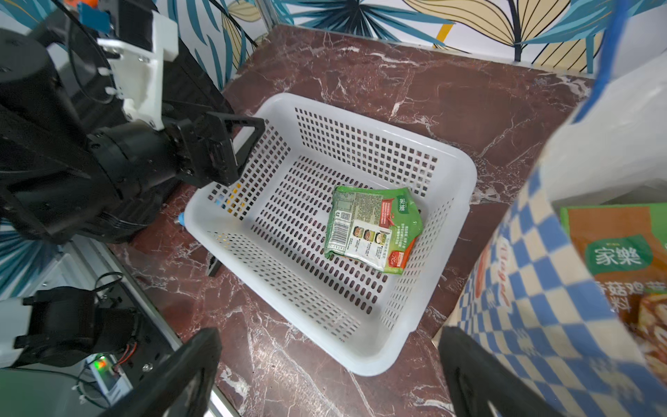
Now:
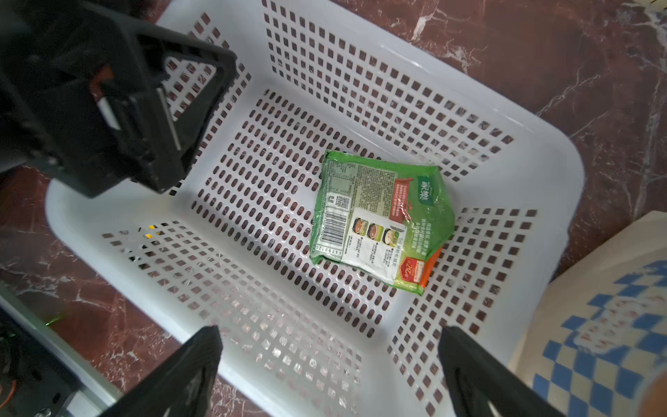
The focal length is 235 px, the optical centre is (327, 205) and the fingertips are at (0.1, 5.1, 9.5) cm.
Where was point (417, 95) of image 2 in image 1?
[386, 145]
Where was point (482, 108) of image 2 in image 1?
[421, 146]
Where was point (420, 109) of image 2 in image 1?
[391, 153]
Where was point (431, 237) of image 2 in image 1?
[408, 235]
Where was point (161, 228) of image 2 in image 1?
[233, 236]
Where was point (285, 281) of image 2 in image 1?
[308, 273]
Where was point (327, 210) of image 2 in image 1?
[335, 221]
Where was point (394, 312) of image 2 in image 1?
[385, 292]
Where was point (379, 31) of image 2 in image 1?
[357, 115]
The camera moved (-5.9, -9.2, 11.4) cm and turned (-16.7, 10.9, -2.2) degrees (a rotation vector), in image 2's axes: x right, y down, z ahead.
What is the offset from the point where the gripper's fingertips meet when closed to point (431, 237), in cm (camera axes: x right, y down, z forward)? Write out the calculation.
Match in image 1: (408, 235)
Lens distortion: small
With the camera's turn undone = (408, 235) rotated by (16.7, -10.9, 2.2) degrees = (361, 168)
Parallax in x = 361 − 431 = -70 px
Pixels from centre = 361 − 327 = 34 px
Depth = (focal length × move right − pixels from centre × move ahead) / parallax = (235 × (-5.9) − 34 × 11.4) / (-70) = (-1386.5 − 387.6) / (-70) = -1774.1 / (-70) = 25.3 cm
Right of the camera ≈ 11.3 cm
Down from the camera ≈ 3.3 cm
Offset = (right, down, depth) − fingertips = (11.3, 3.3, 25.3) − (0.1, 5.1, 9.5) = (11.2, -1.8, 15.8) cm
Would the fingertips close on that exact spot? no
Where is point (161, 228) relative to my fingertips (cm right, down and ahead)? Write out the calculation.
Match in image 1: (233, 236)
Lens distortion: small
With the camera's turn undone = (233, 236) rotated by (16.7, -10.9, 2.2) degrees = (175, 161)
Parallax in y = 161 − 228 = -67 px
Pixels from centre = 161 − 205 = -44 px
Depth = (focal length × move down − pixels from centre × move ahead) / parallax = (235 × (-9.2) − (-44) × 11.4) / (-67) = (-2162 − (-501.6)) / (-67) = -1660.4 / (-67) = 24.8 cm
Right of the camera ≈ -17.6 cm
Down from the camera ≈ 2.3 cm
Offset = (right, down, depth) − fingertips = (-17.6, 2.3, 24.8) − (0.1, 5.1, 9.5) = (-17.7, -2.8, 15.3) cm
Would the fingertips close on that exact spot? no
